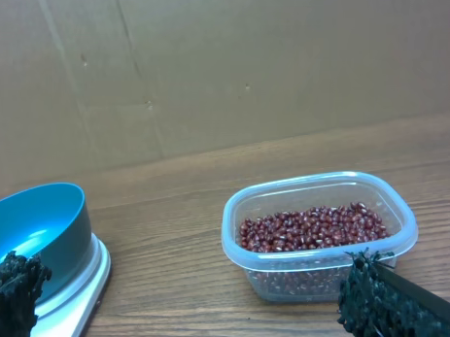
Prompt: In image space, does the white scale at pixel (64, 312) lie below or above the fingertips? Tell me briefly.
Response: The white scale at pixel (64, 312) appears below the fingertips in the image.

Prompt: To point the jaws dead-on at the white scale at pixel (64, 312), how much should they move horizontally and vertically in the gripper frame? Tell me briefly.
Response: Just 13 centimeters to the left and 20 centimeters down.

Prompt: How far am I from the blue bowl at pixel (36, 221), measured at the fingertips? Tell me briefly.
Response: About 38 centimeters straight-line.

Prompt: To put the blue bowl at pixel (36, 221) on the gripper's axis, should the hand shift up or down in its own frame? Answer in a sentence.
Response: To aim directly at the blue bowl at pixel (36, 221), the end effector must shift, in its own frame, down.

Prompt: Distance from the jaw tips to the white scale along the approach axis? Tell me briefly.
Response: Around 15 centimeters forward.

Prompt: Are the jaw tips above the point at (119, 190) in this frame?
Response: No.

